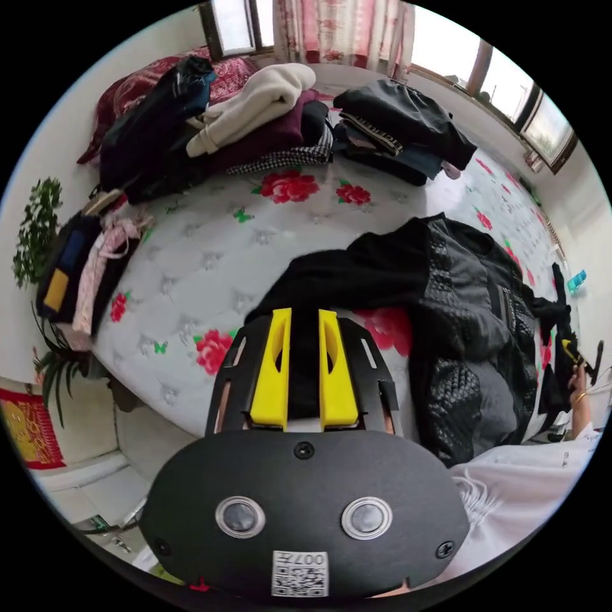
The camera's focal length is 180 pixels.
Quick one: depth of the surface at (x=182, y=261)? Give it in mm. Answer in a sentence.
Its depth is about 318 millimeters.
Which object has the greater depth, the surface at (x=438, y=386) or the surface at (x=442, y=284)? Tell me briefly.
Looks like the surface at (x=442, y=284).
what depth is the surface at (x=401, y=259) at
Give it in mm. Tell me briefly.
289 millimeters from the camera.
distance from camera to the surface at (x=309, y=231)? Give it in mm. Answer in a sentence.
I'd say 326 millimeters.
